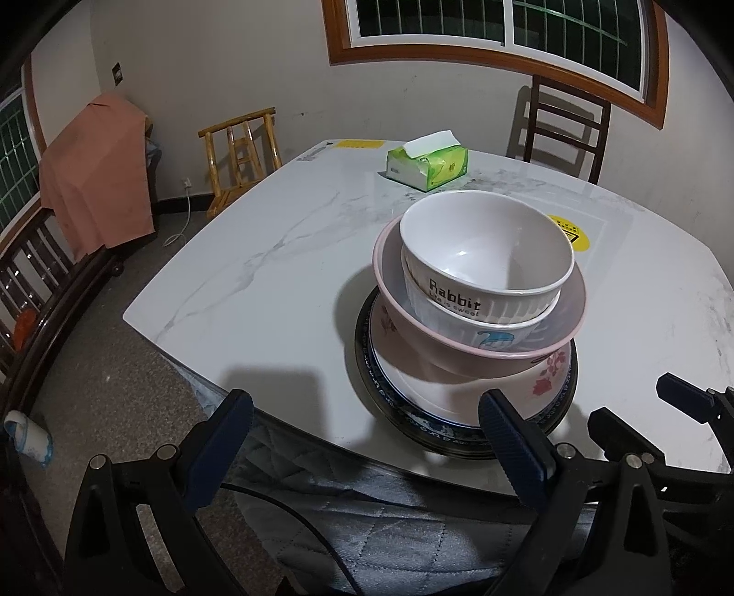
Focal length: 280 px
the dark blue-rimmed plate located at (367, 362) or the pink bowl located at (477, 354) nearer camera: pink bowl
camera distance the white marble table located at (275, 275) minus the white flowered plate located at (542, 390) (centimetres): 15.0
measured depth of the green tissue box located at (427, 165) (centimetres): 40.3
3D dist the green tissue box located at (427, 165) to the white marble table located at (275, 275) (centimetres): 29.2
